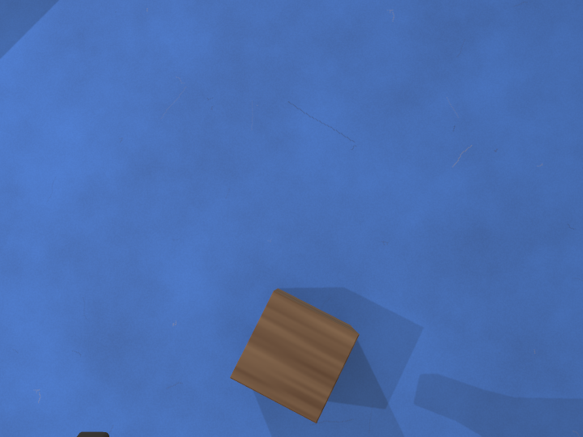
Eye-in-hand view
Where along the depth axis is the block at (295, 354), counting from the camera?
Answer:
About 21.8cm
Find the distance between point (486, 207) and the camera.
Answer:
About 26.6cm
Compute the depth of point (13, 217) in camera coordinates.
Answer:
About 27.0cm
depth of point (278, 61)
Answer:
About 27.7cm
what is distance between point (450, 269) and point (502, 60)
Answer:
About 11.8cm
Looking at this photo, what's the depth of point (502, 60)?
Answer:
About 27.4cm
How far is point (278, 61) located from the block at (295, 354)?
Answer:
About 15.7cm
i need the depth for point (78, 376)
Answer:
About 26.1cm
